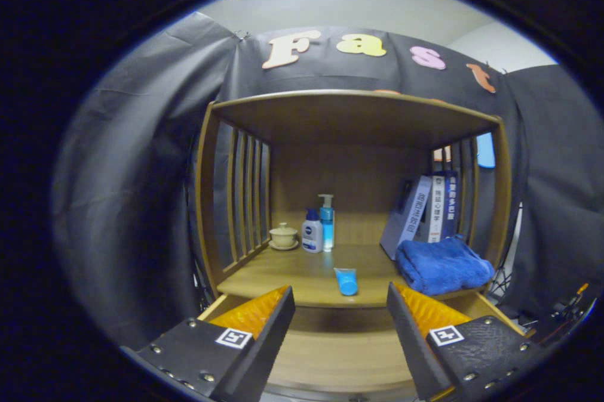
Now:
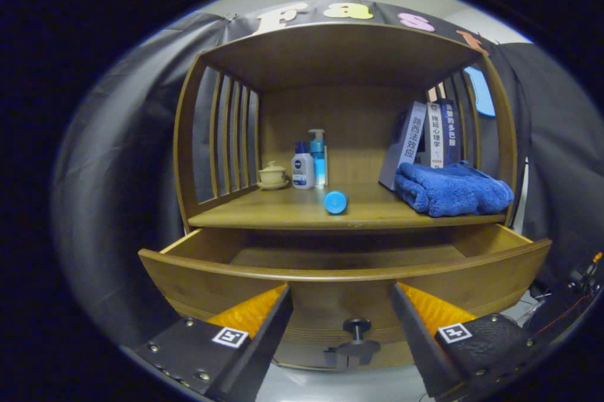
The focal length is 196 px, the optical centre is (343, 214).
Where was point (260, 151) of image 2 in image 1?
[270, 207]
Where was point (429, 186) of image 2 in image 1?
[424, 276]
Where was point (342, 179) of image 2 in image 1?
[346, 240]
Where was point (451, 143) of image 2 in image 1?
[450, 217]
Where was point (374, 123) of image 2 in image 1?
[379, 186]
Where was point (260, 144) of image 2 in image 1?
[271, 201]
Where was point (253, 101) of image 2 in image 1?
[264, 155]
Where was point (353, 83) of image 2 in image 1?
[363, 144]
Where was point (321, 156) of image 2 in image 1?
[330, 222]
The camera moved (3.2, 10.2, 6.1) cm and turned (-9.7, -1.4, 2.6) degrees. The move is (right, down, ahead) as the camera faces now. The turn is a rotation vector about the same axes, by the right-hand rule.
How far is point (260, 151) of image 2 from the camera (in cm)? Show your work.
Match in image 1: (270, 207)
Lens distortion: too large to triangulate
Depth ≈ 53.3 cm
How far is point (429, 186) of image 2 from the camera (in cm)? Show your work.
Match in image 1: (424, 276)
Lens distortion: too large to triangulate
Depth ≈ 23.5 cm
